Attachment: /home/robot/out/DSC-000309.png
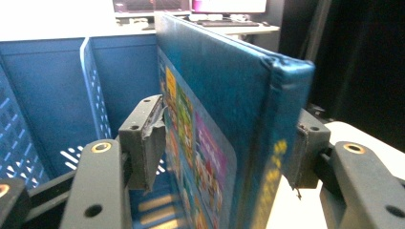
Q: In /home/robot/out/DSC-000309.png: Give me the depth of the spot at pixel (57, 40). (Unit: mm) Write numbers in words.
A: two hundred eight millimetres
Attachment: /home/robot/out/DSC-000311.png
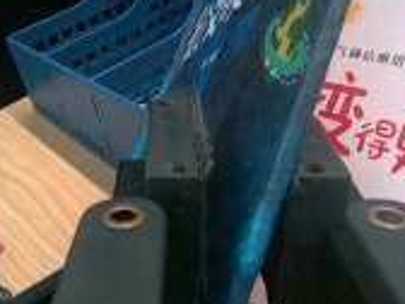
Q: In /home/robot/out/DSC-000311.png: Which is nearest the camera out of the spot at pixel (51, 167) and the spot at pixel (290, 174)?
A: the spot at pixel (290, 174)
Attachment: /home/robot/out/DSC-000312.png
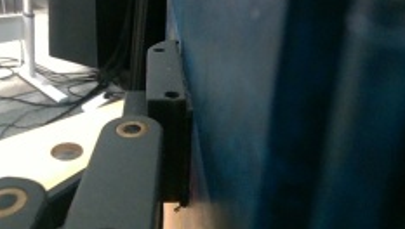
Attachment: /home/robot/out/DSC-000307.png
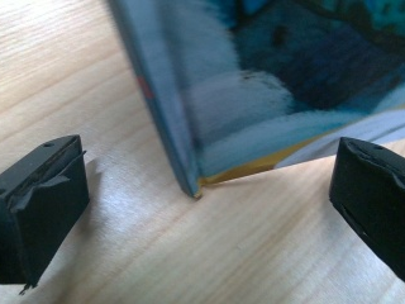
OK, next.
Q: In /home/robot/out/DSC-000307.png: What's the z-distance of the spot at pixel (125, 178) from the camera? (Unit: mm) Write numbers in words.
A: one hundred one millimetres
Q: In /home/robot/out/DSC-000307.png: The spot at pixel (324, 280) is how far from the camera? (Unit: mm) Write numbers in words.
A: ninety-nine millimetres
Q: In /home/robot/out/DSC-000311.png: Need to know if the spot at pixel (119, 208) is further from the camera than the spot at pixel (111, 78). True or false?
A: false
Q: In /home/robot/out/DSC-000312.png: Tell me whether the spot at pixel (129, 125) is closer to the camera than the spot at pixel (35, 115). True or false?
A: true
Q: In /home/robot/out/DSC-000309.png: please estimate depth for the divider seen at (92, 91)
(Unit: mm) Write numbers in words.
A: one hundred seventy millimetres
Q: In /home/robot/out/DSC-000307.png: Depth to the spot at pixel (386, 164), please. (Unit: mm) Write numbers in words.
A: seventy-four millimetres
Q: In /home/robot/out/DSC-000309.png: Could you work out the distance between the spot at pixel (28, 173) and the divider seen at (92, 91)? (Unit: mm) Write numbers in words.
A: one hundred twenty-nine millimetres
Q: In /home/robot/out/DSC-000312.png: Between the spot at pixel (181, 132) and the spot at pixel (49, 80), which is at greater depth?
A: the spot at pixel (49, 80)
